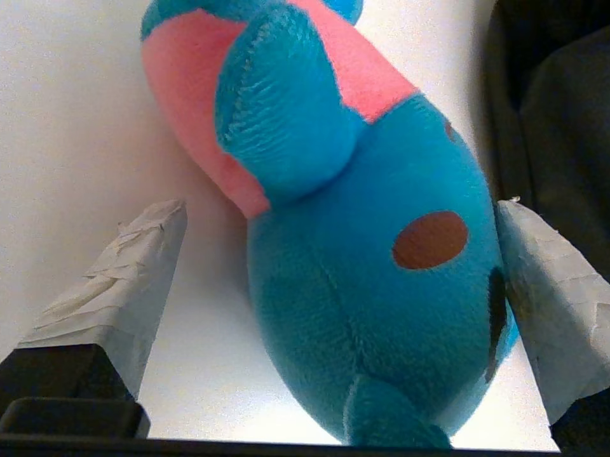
Compute the depth of pixel <504, 43> in camera coordinates. In cm, please. approx. 35.2 cm
How far from the camera would you say pixel <605, 85> is? In cm, please. approx. 29.2 cm
Pick the farther one: pixel <40, 47> or pixel <552, 25>. pixel <552, 25>
Which is nearer to the camera, would you say: pixel <591, 195> or pixel <482, 65>? pixel <591, 195>
So how far is pixel <40, 47> from pixel <605, 85>? In cm, please. approx. 34.1 cm
Given 50 cm, is pixel <433, 23> nearer the camera than that? Reply YES or NO. YES
